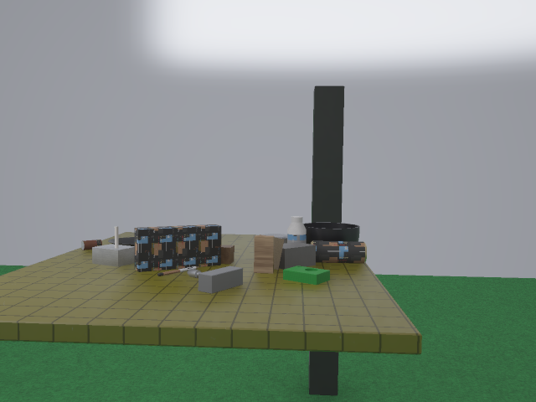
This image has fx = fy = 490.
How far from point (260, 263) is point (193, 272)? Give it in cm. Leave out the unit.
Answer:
15.1
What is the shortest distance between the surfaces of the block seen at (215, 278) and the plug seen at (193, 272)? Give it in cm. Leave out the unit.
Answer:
6.1
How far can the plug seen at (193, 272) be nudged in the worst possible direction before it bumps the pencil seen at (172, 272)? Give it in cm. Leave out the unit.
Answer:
4.1
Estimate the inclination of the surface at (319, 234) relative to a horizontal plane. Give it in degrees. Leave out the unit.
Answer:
88
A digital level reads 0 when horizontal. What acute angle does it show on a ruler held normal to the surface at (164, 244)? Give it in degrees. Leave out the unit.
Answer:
0
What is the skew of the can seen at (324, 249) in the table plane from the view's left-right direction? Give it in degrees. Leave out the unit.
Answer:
2
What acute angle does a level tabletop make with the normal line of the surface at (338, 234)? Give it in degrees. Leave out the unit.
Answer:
2
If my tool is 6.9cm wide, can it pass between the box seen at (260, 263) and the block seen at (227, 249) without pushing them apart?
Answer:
yes
